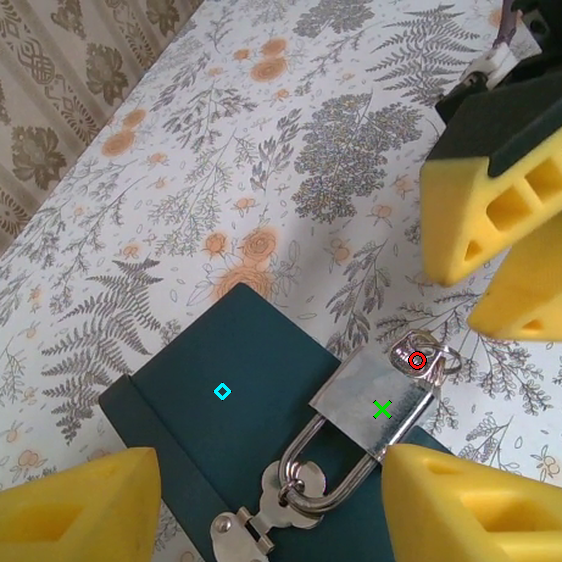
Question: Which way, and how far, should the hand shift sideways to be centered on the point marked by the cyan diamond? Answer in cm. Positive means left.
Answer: 1.7

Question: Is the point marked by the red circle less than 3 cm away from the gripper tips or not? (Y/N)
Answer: N

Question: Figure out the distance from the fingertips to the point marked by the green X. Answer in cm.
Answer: 5.9

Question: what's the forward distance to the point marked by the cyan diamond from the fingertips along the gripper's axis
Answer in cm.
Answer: 7.1

